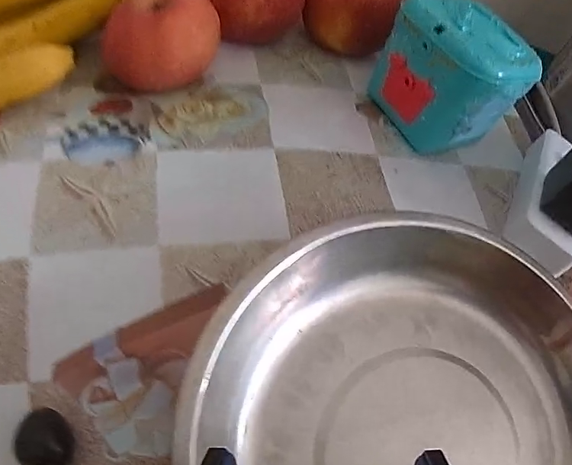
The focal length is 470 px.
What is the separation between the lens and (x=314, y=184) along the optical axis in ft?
0.874

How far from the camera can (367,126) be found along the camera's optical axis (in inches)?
11.95

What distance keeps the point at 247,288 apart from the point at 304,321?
0.040 m

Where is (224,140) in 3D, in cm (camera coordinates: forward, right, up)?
(26.9, -3.6, 5.4)

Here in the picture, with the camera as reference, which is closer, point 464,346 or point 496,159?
point 464,346

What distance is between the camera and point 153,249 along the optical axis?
22.4 centimetres

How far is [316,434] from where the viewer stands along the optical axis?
193mm

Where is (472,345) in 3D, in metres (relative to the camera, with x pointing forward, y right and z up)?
(0.233, 0.100, -0.058)

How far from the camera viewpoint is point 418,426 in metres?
0.205

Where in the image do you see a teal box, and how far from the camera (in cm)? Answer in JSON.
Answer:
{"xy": [452, 73], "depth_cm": 24.5}

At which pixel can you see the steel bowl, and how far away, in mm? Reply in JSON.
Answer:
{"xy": [387, 223], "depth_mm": 221}

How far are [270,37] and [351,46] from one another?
59 millimetres

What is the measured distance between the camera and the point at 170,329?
0.206 m

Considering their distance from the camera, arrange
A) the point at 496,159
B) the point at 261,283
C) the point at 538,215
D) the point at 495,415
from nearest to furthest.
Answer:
the point at 261,283, the point at 495,415, the point at 538,215, the point at 496,159

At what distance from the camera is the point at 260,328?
0.640ft

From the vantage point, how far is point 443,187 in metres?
0.292

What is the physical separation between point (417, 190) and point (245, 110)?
117mm

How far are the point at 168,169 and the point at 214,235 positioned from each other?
0.049 meters

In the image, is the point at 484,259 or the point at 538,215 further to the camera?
the point at 538,215
